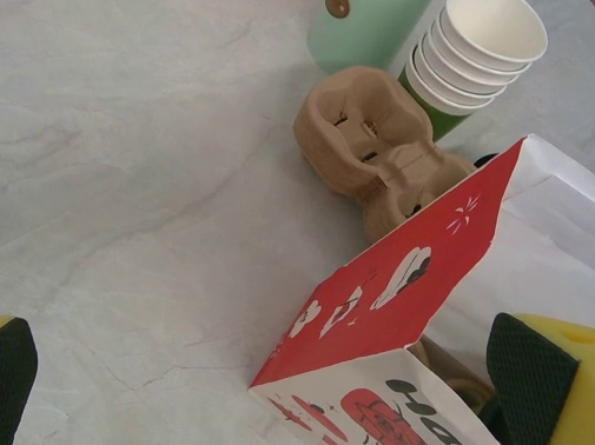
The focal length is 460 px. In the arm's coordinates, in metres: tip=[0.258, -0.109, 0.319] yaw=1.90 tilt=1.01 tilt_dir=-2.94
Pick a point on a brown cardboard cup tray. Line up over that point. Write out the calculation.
Brown cardboard cup tray: at (376, 146)
Spot straight below the gripper: (177, 416)
Error right in the picture ≈ 0.166 m
Error up in the picture ≈ 0.227 m
Picture right, in the arm's axes = (cos(yaw), sin(yaw)) = (cos(1.90), sin(1.90)) = (-0.323, 0.946)
Picture up, in the arm's axes = (-sin(yaw), cos(yaw)) = (-0.946, -0.323)
Move = error right · picture right + error up · picture up = 0.166 · (-0.323, 0.946) + 0.227 · (-0.946, -0.323) = (-0.268, 0.084) m
New position = tip + move = (0.258, -0.109) + (-0.268, 0.084) = (-0.010, -0.025) m
Distance to move = √((-0.268)² + 0.084²) = 0.281 m
Lined up already (within 0.02 m)? 0.281 ≥ 0.02, so no
